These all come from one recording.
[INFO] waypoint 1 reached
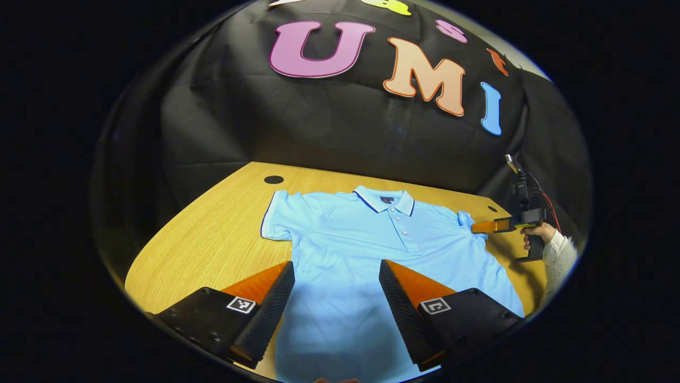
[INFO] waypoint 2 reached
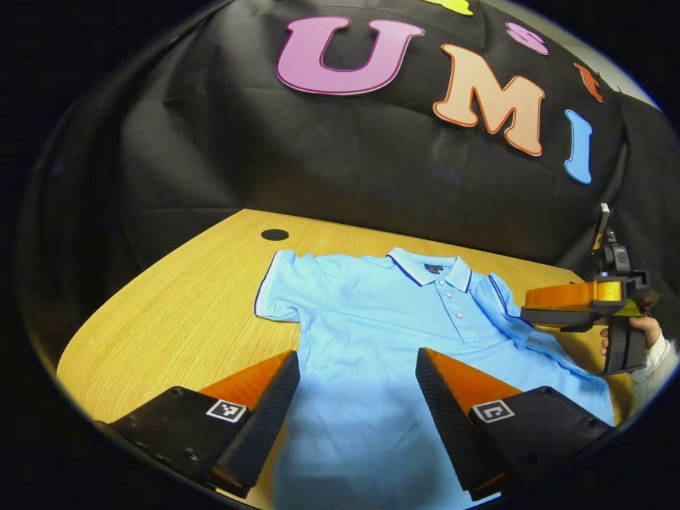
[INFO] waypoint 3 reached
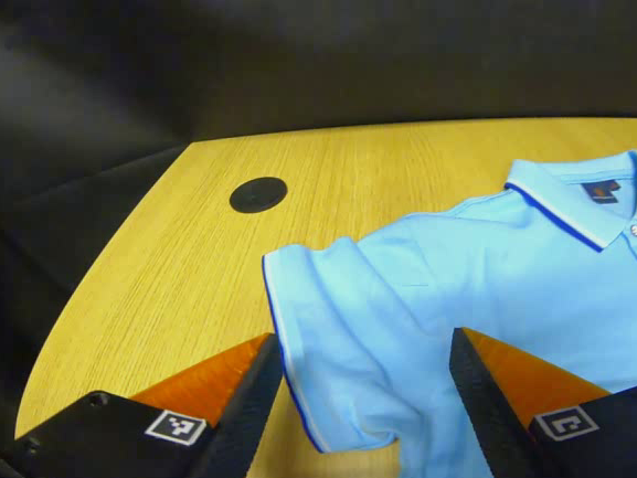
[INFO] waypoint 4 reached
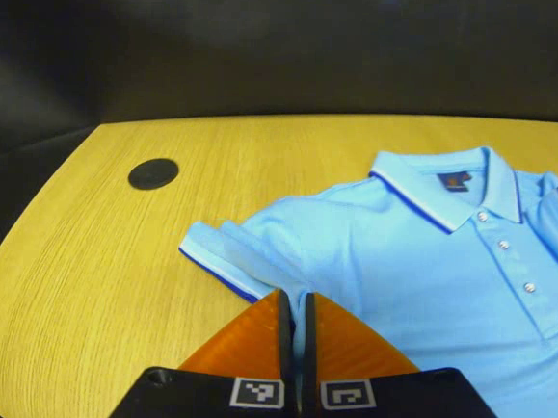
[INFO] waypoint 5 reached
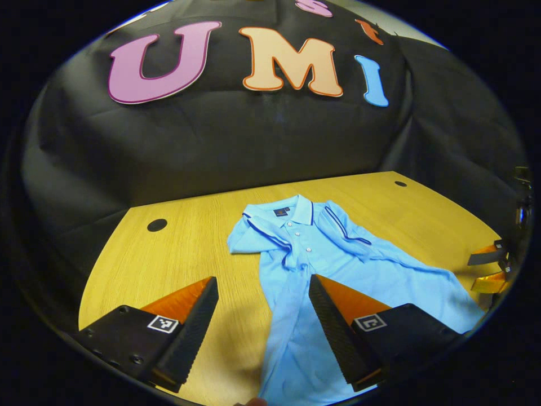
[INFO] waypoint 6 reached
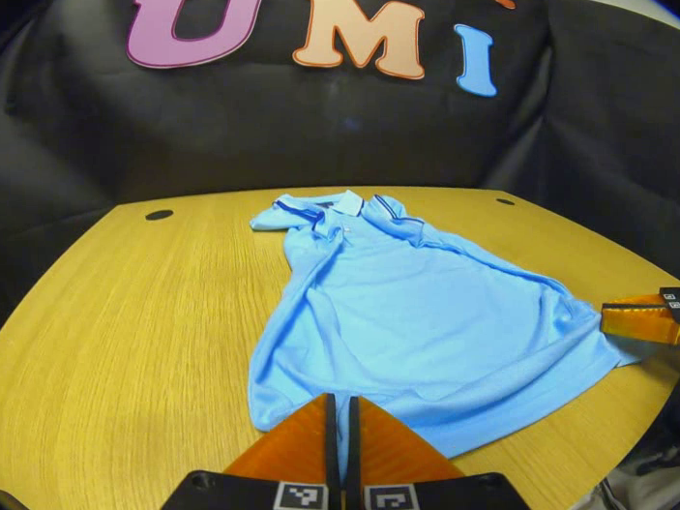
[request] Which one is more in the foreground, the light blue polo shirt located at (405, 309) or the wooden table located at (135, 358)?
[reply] wooden table
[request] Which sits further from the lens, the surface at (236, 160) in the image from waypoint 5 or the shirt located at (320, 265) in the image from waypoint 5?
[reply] surface at (236, 160) in the image from waypoint 5
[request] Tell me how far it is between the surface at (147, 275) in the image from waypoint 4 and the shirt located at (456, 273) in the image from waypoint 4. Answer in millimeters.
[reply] 214
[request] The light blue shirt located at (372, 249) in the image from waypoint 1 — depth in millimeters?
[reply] 248
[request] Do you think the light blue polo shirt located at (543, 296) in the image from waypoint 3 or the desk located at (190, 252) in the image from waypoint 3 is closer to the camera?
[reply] light blue polo shirt
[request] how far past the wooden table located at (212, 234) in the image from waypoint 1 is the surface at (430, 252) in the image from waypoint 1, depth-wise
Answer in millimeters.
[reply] 42
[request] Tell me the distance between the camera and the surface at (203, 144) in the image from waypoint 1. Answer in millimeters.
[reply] 418
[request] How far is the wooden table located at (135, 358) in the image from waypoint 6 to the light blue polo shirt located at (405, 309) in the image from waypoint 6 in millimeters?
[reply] 229
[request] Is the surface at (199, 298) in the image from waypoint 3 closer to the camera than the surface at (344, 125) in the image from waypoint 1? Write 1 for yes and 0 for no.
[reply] 1
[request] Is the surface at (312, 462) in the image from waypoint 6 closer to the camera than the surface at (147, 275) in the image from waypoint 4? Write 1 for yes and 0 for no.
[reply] 1
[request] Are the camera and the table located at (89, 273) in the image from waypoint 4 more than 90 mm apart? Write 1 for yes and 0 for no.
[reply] 1
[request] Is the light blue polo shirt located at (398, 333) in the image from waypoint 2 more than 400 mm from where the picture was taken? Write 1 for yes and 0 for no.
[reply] 0
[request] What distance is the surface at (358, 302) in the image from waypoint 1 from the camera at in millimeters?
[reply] 161
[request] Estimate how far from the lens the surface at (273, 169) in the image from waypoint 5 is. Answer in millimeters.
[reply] 529
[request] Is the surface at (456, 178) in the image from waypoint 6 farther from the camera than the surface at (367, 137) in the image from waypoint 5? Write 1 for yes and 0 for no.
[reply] 1
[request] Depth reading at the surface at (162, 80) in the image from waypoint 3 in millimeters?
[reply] 347
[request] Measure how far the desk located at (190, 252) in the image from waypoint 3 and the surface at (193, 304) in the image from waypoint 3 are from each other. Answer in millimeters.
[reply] 57
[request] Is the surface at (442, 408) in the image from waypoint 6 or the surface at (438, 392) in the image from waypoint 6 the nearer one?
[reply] surface at (442, 408) in the image from waypoint 6
